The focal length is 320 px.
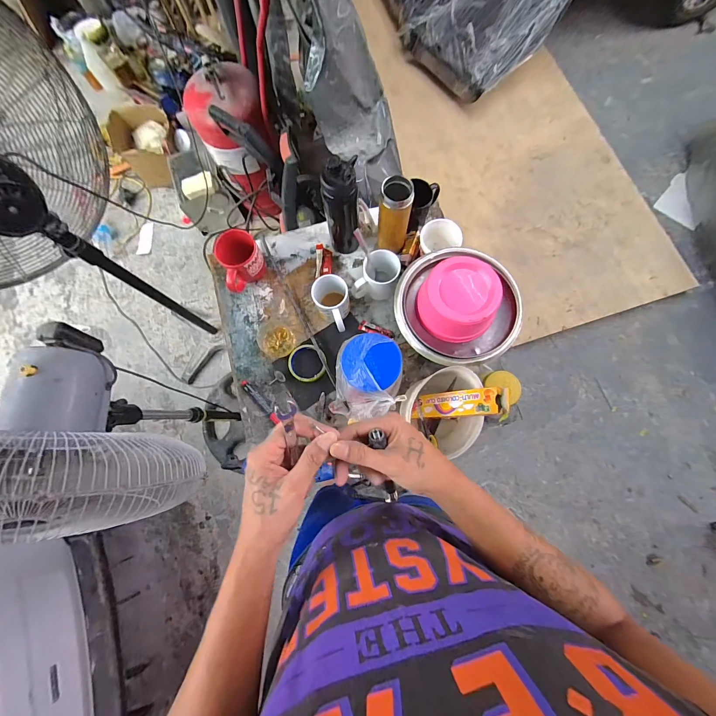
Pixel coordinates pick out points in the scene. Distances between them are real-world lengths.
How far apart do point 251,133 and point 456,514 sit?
44.25 inches

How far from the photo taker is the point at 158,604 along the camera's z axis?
4.374 ft

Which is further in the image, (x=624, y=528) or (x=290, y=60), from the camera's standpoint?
(x=624, y=528)

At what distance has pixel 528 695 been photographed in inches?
7.29

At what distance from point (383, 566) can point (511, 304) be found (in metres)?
0.54

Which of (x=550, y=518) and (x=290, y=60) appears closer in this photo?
(x=290, y=60)

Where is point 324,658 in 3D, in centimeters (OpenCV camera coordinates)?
(-2.4, 22.0, 23.1)

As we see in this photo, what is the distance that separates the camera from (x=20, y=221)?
1.982 feet

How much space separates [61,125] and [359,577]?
285.6cm

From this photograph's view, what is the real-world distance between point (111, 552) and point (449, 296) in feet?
5.43

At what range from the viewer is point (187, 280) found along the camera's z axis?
1.67 m

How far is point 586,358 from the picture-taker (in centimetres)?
150.2

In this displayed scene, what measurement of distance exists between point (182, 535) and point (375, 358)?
1352 millimetres

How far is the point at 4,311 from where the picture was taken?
65.85 inches

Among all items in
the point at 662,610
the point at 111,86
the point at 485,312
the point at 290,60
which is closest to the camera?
the point at 485,312

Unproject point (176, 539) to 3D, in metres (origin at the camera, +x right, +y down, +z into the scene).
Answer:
(-0.791, 0.789, 1.375)

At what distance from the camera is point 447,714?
18.4 centimetres

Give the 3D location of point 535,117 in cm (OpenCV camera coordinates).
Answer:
(95.8, -129.7, 170.5)

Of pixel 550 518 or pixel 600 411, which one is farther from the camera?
pixel 600 411

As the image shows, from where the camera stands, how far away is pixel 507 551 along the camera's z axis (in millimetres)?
335

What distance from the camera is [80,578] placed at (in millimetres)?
1104

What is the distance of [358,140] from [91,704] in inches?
73.52

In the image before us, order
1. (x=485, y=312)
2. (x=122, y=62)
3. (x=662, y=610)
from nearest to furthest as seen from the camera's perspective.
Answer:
1. (x=485, y=312)
2. (x=662, y=610)
3. (x=122, y=62)
